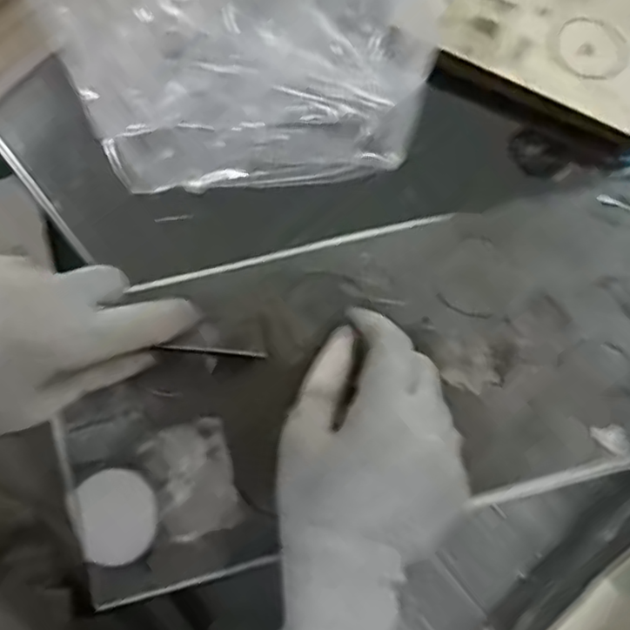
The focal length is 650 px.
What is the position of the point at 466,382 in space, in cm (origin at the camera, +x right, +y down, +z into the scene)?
(8.0, 3.5, 34.1)

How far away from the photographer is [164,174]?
1.364ft

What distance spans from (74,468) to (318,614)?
140mm

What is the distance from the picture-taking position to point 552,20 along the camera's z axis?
416 millimetres

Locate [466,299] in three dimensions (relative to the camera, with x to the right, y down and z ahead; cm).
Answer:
(8.2, -0.8, 35.3)

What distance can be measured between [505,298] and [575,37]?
0.186m

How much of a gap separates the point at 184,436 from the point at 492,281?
0.183 metres

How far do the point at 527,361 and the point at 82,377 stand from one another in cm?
22.1

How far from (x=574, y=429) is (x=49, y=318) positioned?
0.254m

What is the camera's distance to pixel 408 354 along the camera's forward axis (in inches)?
11.87

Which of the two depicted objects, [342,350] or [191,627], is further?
[191,627]

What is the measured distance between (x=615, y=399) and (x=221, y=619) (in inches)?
11.80

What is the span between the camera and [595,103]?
39.7 centimetres

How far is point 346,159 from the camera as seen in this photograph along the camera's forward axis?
1.415 ft

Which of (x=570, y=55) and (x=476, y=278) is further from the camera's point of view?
(x=570, y=55)

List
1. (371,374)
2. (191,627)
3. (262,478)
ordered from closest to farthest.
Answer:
(371,374)
(262,478)
(191,627)

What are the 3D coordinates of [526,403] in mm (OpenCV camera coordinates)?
(109, 45, 335)

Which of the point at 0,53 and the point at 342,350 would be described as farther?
the point at 0,53

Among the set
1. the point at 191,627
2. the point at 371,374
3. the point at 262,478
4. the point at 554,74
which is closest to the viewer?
the point at 371,374

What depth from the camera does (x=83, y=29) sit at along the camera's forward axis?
1.672ft

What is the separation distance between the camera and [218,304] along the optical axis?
345 mm

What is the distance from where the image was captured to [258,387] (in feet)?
1.102

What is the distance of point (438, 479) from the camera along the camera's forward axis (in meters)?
0.275
